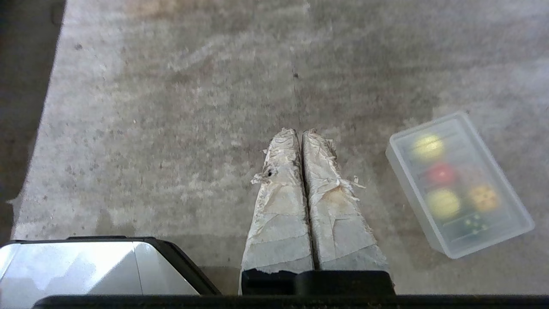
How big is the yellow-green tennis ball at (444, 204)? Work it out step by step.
True span ≈ 6.2 cm
Edges: (439, 189), (449, 218)
Span in pixels = √((449 − 439)² + (218 − 189)²) = 31 px
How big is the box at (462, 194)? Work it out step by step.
True span ≈ 27.1 cm
Edges: (427, 122), (488, 246)
Span in pixels = √((488 − 427)² + (246 − 122)²) = 138 px
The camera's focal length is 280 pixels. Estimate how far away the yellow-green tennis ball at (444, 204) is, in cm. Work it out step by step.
Distance from the camera = focal length × true span / span in pixels = 280 × 6.2 / 31 = 56.0 cm
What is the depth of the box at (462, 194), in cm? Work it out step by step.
Distance from the camera = focal length × true span / span in pixels = 280 × 27.1 / 138 = 55.0 cm
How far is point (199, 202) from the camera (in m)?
0.67
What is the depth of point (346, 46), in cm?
75.8
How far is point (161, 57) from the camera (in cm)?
79.9
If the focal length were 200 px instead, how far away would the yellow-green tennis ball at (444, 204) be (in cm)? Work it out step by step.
Distance from the camera = focal length × true span / span in pixels = 200 × 6.2 / 31 = 40.0 cm
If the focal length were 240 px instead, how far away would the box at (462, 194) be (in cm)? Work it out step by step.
Distance from the camera = focal length × true span / span in pixels = 240 × 27.1 / 138 = 47.1 cm
